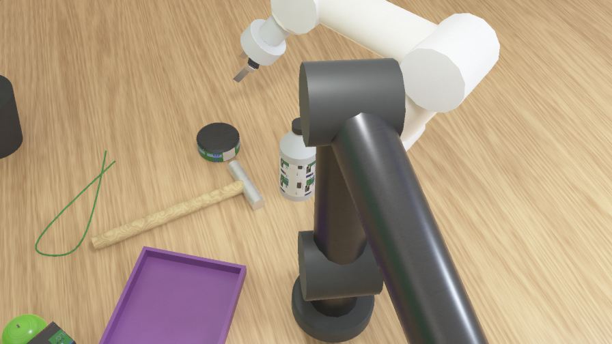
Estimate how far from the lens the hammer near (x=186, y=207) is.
approximately 1014 mm
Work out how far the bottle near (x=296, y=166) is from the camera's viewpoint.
approximately 988 mm
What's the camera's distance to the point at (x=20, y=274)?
approximately 937 mm
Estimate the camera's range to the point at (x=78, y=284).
approximately 930 mm
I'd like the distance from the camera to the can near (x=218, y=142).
approximately 1108 mm
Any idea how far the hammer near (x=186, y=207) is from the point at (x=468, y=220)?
approximately 518 mm
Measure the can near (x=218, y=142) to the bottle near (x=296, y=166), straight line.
approximately 202 mm
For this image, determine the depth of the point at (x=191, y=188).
approximately 1074 mm
